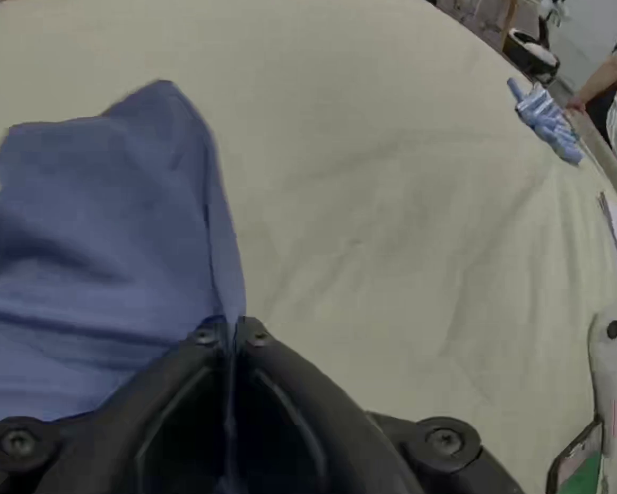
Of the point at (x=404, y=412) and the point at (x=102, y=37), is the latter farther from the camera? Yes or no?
yes
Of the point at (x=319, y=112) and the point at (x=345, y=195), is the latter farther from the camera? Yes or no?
no
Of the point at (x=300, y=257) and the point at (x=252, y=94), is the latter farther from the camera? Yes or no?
yes
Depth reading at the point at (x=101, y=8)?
The distance between the lens and the point at (x=101, y=8) is 27.5 centimetres.
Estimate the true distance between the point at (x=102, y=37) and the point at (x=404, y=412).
The straight-line distance between the point at (x=102, y=37) and the point at (x=404, y=412) is 43.2 centimetres.
